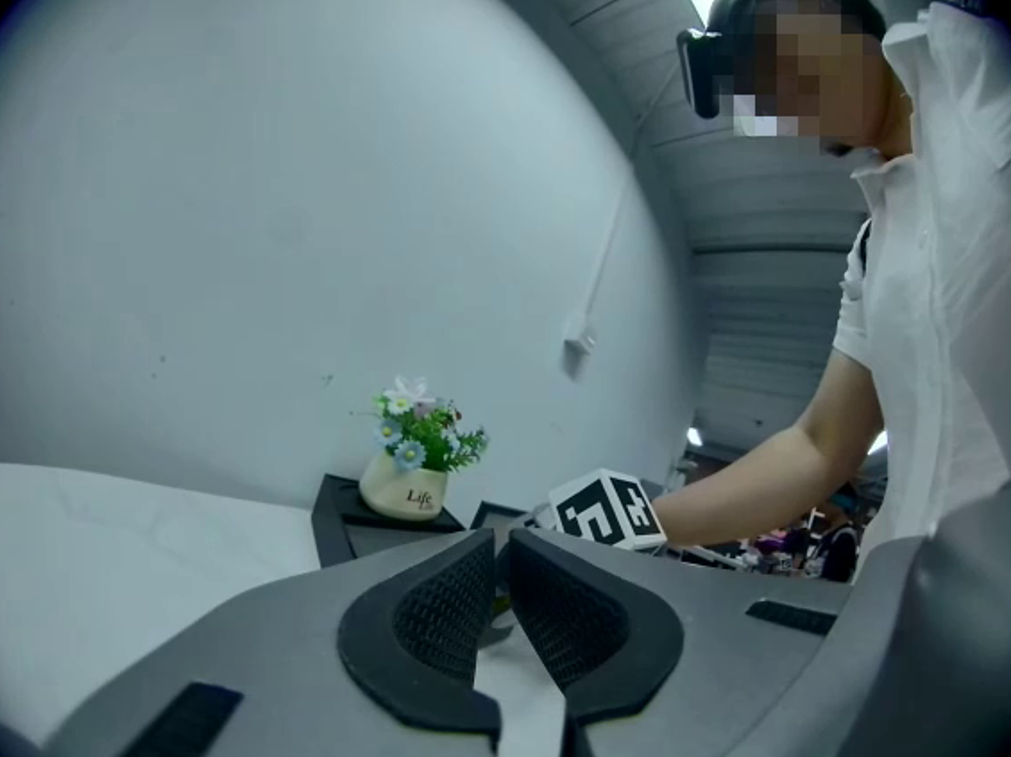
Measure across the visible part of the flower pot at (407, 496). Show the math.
True span ≈ 12.2 cm
Opposite edges: (361, 476), (443, 503)
Span in pixels = sqrt((443 - 361)^2 + (503 - 476)^2) = 86 px
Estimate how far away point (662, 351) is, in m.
1.265
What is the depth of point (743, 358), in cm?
218.6
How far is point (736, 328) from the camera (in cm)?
190.6
